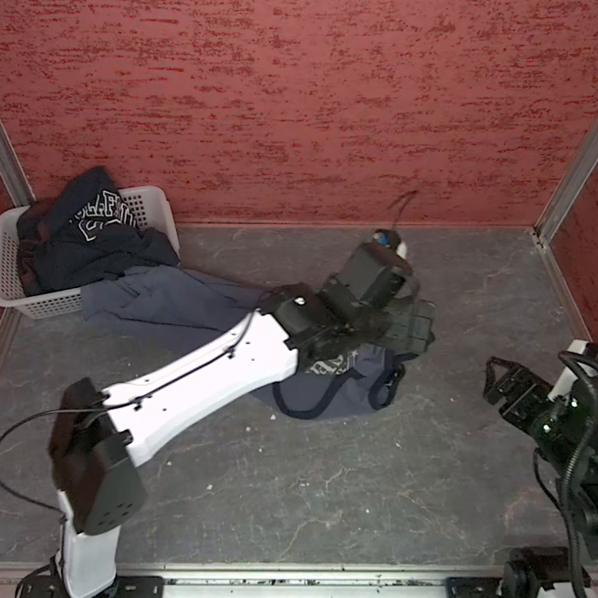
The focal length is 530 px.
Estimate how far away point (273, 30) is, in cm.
90.6
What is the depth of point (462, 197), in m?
1.210
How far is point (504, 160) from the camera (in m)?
1.131
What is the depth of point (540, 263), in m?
1.220
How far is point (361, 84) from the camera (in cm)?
98.6
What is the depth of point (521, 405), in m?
0.677
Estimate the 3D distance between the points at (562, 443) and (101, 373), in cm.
75.1
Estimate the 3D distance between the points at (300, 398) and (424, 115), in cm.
59.5
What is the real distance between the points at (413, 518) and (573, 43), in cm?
85.5
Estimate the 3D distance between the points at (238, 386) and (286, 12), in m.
0.663
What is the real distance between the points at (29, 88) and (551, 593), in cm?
113.8
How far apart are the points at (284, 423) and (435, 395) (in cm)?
28.6
